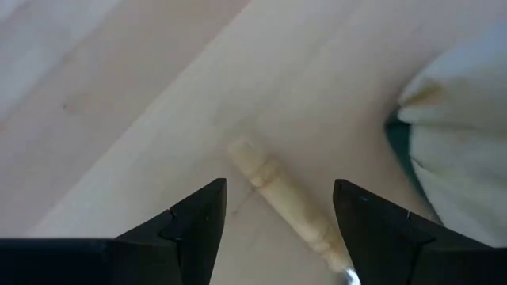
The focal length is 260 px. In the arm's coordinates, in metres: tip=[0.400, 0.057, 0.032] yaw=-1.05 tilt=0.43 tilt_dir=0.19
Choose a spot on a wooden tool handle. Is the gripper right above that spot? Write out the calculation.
Wooden tool handle: pixel (277, 187)
Where the gripper would land: (266, 182)
Error right in the picture ≈ 0.006 m
Error up in the picture ≈ -0.002 m
Picture right, in the arm's axes = (cos(yaw), sin(yaw)) = (cos(-1.05), sin(-1.05)) = (0.498, -0.867)
Picture up, in the arm's axes = (-sin(yaw), cos(yaw)) = (0.867, 0.498)
Move = error right · picture right + error up · picture up = 0.006 · (0.498, -0.867) + (-0.002) · (0.867, 0.498) = (0.001, -0.006) m
Target = tip + move = (0.400, 0.057) + (0.001, -0.006) = (0.401, 0.051) m
Distance to move = √(0.001² + (-0.006)²) = 0.006 m
Lined up (within 0.02 m)? 0.006 < 0.02, so yes
